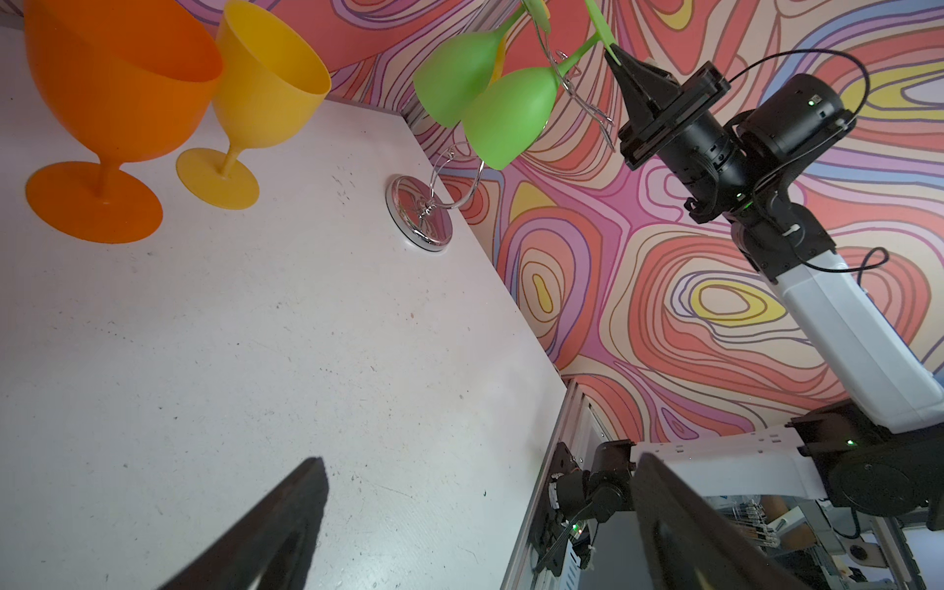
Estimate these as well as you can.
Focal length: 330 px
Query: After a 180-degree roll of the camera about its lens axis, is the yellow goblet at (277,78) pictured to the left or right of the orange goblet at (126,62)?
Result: left
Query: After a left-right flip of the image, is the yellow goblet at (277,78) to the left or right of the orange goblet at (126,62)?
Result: left
